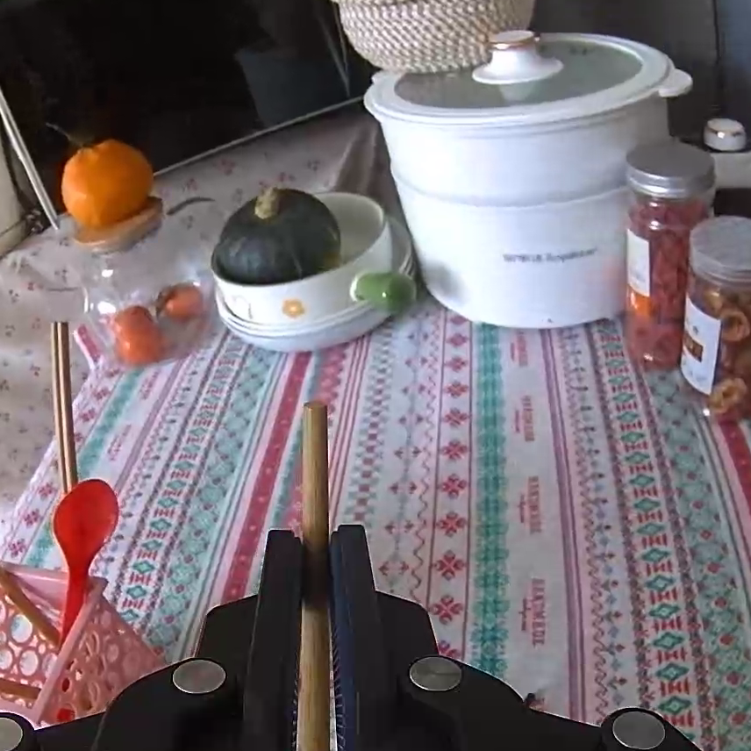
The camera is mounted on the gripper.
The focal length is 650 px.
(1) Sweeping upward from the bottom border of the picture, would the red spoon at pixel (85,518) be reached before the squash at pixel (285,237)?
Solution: Yes
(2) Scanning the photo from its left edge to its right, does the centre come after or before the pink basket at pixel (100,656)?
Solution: After
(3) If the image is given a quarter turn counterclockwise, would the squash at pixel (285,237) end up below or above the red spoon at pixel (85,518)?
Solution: Above
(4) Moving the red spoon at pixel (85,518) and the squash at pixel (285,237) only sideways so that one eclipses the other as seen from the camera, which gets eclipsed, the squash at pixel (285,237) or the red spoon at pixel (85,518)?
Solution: The squash
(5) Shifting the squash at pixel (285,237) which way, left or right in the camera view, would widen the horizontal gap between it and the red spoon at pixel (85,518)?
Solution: Right
